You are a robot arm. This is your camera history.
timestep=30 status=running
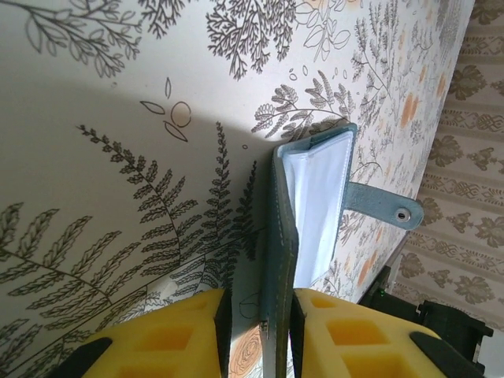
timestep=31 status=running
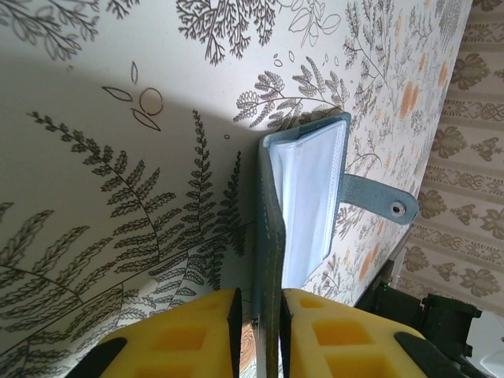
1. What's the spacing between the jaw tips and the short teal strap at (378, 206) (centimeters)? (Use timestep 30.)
11.5
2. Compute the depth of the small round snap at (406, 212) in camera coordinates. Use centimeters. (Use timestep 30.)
16.7
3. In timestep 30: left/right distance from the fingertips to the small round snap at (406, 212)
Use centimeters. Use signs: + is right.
+8.1
